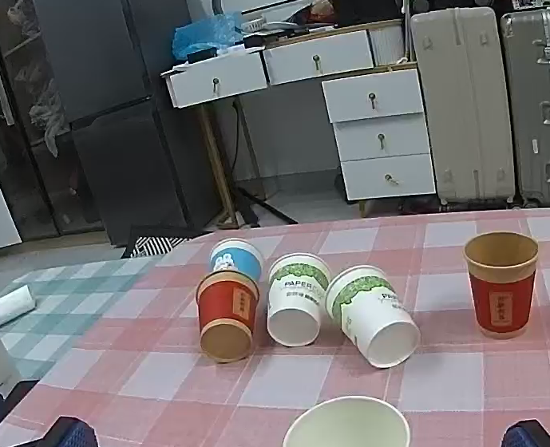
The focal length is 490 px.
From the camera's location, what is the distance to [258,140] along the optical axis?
2.46 meters

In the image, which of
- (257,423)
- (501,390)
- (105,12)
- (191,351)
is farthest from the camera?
(105,12)

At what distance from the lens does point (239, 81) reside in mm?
1837

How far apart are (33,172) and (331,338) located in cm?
257.3

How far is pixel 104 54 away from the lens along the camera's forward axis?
6.504 feet

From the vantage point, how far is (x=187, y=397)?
0.47m

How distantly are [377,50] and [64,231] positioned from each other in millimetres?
1997

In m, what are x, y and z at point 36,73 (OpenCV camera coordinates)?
(-1.262, -0.834, 2.310)

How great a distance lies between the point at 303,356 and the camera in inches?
19.06

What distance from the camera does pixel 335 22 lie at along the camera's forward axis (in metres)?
1.80

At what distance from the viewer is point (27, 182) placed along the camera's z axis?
2.64 metres

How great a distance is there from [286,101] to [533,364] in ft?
6.83

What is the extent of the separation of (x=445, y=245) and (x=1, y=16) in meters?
2.65

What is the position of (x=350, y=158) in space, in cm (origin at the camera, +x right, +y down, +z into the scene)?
(28.8, -25.2, 186.0)

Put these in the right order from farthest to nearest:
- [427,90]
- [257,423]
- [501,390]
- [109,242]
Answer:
[109,242] → [427,90] → [257,423] → [501,390]

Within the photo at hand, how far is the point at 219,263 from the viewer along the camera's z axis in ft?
1.97

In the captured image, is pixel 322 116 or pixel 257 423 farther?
pixel 322 116

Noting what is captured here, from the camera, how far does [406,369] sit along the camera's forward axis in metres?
0.42

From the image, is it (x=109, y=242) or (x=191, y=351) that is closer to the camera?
(x=191, y=351)

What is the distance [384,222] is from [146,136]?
1.57m

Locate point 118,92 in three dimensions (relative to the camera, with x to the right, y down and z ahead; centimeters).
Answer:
(-68.7, -59.2, 204.0)

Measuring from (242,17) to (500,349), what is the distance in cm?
210.6

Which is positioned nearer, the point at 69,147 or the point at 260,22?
the point at 260,22
